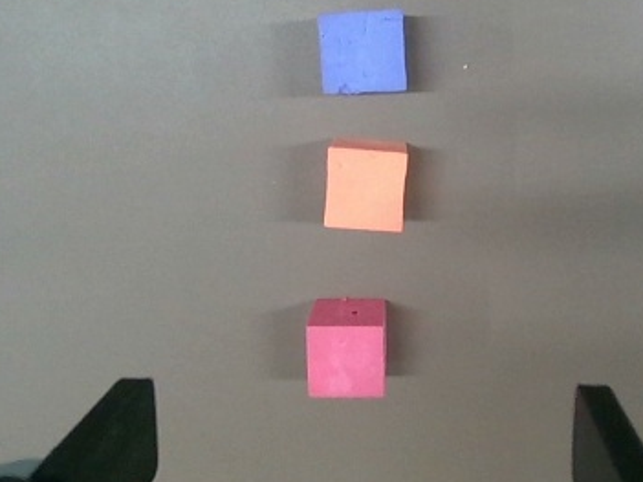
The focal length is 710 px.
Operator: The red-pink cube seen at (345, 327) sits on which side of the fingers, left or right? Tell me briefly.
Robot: Left, that's it.
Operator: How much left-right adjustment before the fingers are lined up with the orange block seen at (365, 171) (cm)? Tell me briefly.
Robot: 2.4 cm left, more or less.
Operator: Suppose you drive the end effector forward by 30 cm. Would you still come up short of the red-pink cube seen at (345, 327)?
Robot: Yep
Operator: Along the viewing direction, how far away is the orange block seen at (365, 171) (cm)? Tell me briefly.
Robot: 52.9 cm.
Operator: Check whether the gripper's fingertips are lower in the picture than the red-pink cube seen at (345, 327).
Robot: Yep.
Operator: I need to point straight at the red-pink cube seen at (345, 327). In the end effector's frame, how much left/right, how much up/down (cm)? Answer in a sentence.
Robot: Go 4.1 cm left and 10.3 cm down.
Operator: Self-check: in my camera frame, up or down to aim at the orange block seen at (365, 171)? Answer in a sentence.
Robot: Nudge it up.
